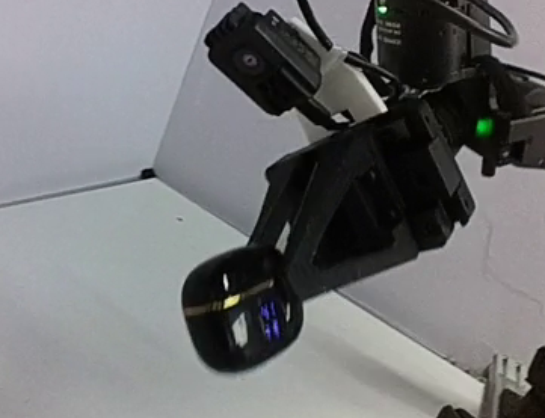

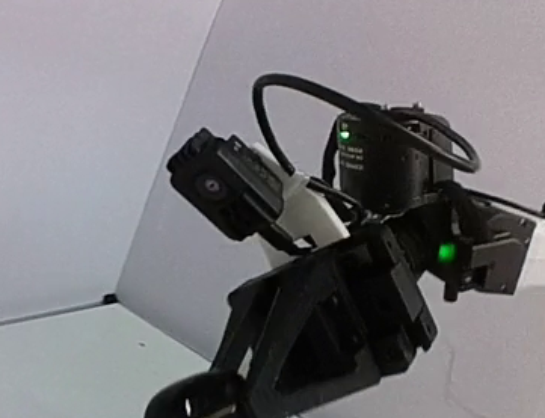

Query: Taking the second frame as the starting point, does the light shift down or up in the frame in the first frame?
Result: up
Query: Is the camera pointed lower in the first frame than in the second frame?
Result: yes
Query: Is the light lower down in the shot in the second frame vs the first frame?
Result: yes
